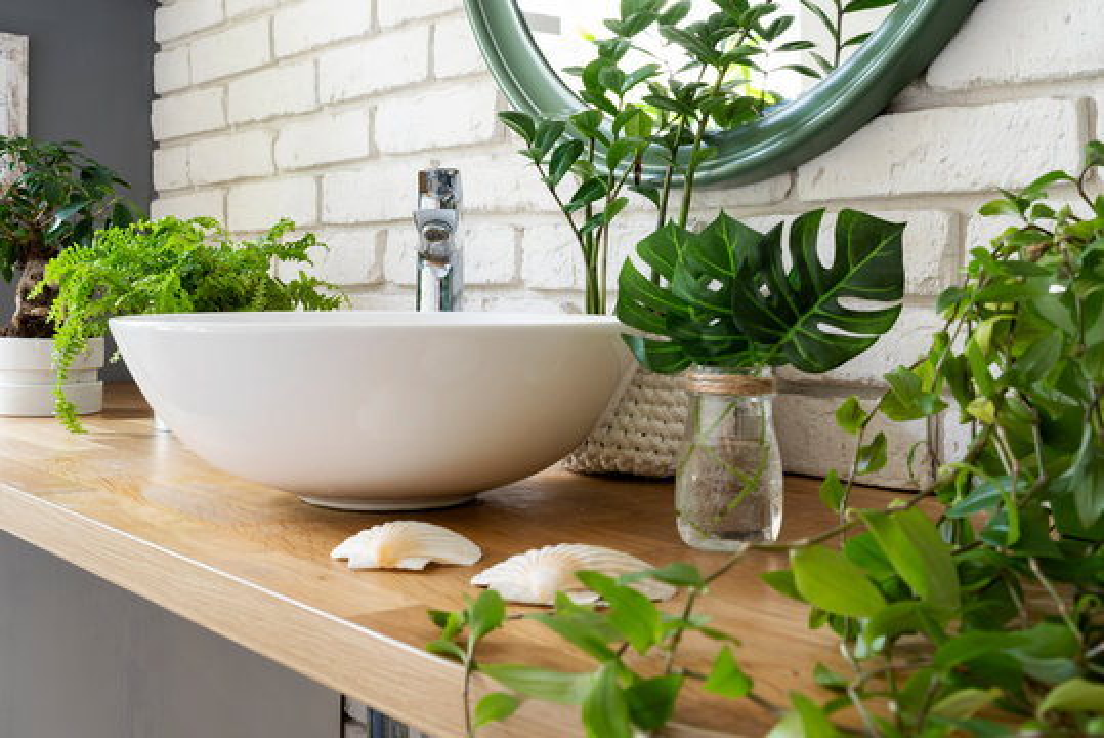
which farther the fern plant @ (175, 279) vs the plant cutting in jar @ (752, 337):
the fern plant
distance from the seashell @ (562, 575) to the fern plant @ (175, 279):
79 cm
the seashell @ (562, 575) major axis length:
13 cm
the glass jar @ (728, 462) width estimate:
7 cm
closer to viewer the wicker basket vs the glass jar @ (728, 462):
the glass jar
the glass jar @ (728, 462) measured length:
13 cm
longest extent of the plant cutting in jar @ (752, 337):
25 cm
